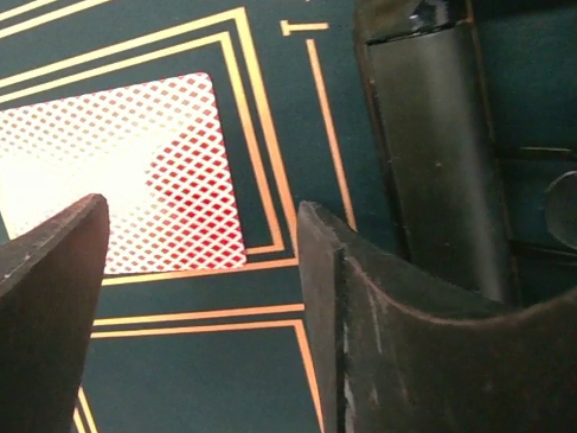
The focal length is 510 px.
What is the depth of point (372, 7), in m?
0.11
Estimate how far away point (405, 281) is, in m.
0.09
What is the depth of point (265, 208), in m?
0.15
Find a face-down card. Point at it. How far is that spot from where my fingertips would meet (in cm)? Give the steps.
Where the fingertips would meet: at (200, 210), depth ≈ 14.9 cm
Face-down card: at (122, 170), depth ≈ 16.6 cm
Ahead = object depth - fingertip depth = 16.6 - 14.9 = 1.7 cm
Right of the fingertips ≈ -2.6 cm
Down from the fingertips ≈ -1.1 cm
Total distance = √(ahead² + right² + down²) = √(1.7² + (-2.6)² + (-1.1)²) = 3.3 cm
